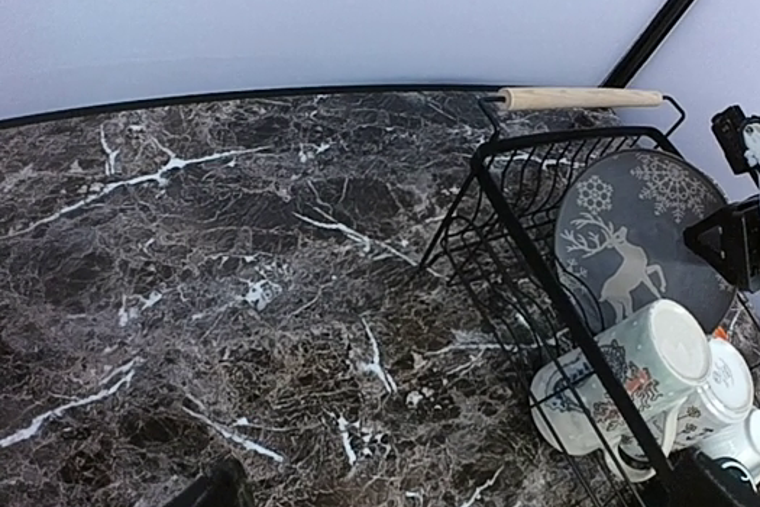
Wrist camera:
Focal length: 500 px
Looking at the grey deer plate at (631, 203), you'd find the gripper off to the left in this shot.
The white deer at (634, 271) is, relative to the gripper in this image, on the right.
